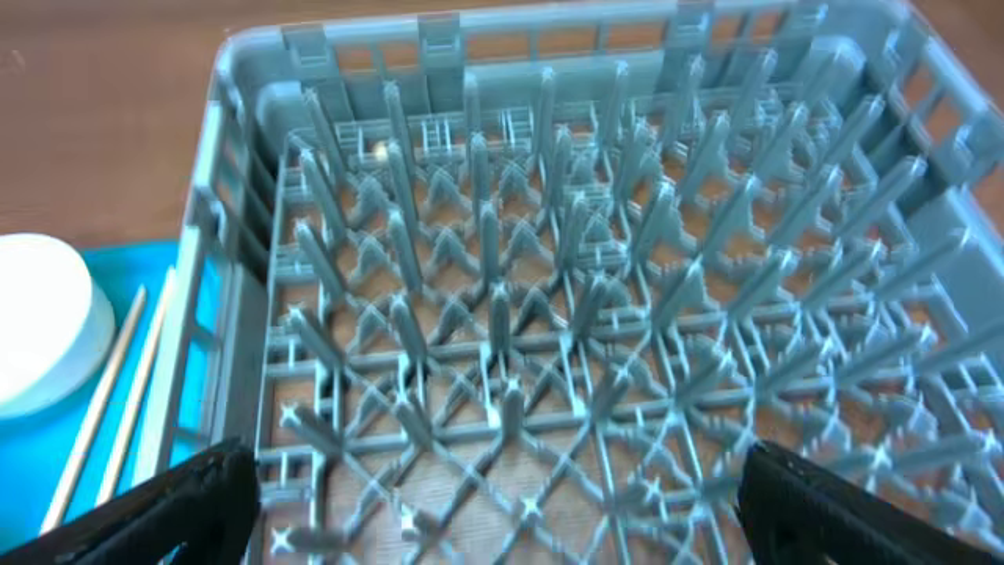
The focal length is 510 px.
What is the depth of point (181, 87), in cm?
47.5
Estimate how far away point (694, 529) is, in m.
0.28
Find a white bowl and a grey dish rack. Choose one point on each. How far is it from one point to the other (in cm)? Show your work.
White bowl: pixel (57, 319), depth ≈ 30.6 cm
Grey dish rack: pixel (604, 256), depth ≈ 36.8 cm
Gap in the image plane ≈ 34.7 cm
Depth gap = 36.8 − 30.6 = 6.2 cm
Distance = √(gap in the image plane² + depth gap²) = √(34.7² + 6.2²) = 35.2 cm
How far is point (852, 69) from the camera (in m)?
0.41
